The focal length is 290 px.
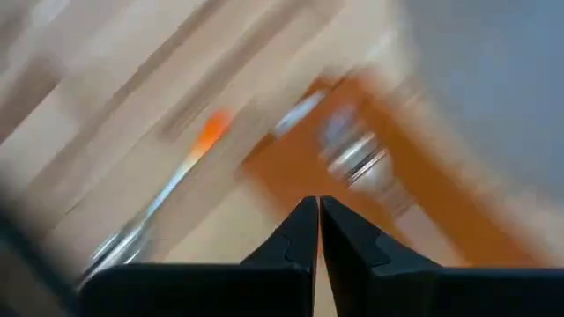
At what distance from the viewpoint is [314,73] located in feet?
0.747

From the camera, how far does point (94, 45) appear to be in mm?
252

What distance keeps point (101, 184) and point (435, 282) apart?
0.288 metres

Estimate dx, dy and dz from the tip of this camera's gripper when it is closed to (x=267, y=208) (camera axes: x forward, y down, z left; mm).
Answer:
(127, 19, 24)

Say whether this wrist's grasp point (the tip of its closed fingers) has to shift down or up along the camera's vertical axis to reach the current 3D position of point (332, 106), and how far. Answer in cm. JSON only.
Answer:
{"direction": "up", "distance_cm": 6.4}

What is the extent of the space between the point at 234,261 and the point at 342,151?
0.129 meters

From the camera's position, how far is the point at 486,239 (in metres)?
0.215

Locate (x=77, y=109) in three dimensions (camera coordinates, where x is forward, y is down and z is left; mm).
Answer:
(257, -48, 189)

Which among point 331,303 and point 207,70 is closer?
point 331,303

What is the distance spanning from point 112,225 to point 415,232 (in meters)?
0.261

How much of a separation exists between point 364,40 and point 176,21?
0.517 ft

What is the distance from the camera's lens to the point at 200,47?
9.42 inches

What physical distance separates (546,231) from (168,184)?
300mm

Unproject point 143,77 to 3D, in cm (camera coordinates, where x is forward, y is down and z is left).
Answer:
(24.7, -7.4, 12.3)

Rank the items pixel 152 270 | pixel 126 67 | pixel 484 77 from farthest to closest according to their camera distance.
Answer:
pixel 126 67 > pixel 484 77 > pixel 152 270

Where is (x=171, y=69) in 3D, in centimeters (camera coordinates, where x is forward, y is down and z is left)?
(24.4, -8.0, 9.7)

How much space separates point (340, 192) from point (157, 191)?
15.8 cm

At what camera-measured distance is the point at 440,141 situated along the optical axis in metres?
0.216

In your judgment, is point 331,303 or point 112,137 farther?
point 112,137

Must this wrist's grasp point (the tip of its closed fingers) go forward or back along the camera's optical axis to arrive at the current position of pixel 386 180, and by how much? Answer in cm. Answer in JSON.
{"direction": "forward", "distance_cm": 11.2}

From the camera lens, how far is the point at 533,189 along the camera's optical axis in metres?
0.210

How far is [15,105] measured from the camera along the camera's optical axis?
265 mm

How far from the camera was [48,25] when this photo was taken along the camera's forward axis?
0.844 feet

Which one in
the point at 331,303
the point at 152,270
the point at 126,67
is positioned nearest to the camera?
the point at 152,270

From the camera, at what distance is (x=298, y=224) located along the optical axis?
0.079 m

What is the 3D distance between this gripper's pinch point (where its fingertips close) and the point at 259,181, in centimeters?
13.1

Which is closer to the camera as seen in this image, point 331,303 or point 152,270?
point 152,270
